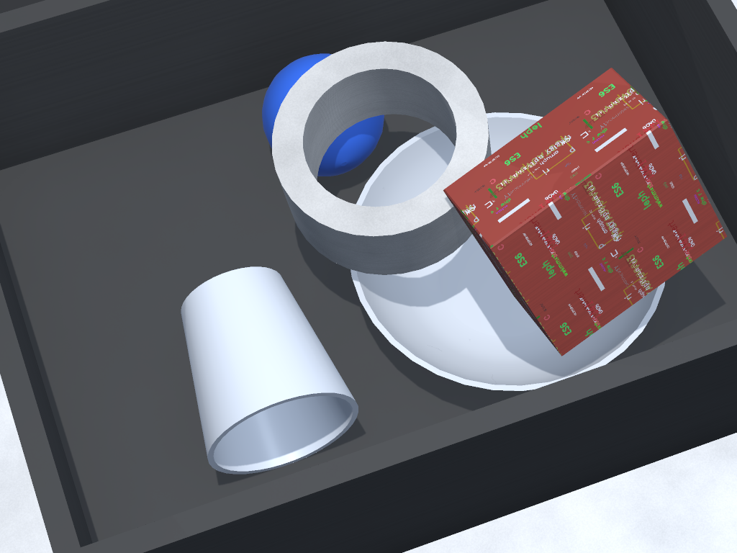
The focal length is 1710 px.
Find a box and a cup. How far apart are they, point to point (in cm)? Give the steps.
Box: at (588, 209), depth ~ 78.4 cm
Cup: at (260, 372), depth ~ 81.7 cm
Offset in the image plane ~ 17.1 cm
Depth offset = 81.7 - 78.4 = 3.3 cm
Total distance = sqrt(offset in the image plane**2 + depth offset**2) = sqrt(17.1**2 + 3.3**2) = 17.4 cm
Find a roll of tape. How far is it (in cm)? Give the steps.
Location: (355, 100)
Edges: (358, 45), (410, 271)
Span in pixels = sqrt((410 - 358)**2 + (271 - 45)**2) = 232 px
Physical span ~ 11.6 cm
Distance = focal length * physical span / span in pixels = 1710 * 11.6 / 232 = 85.5 cm
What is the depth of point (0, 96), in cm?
90.6
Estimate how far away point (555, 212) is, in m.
0.777
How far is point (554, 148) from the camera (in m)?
0.794
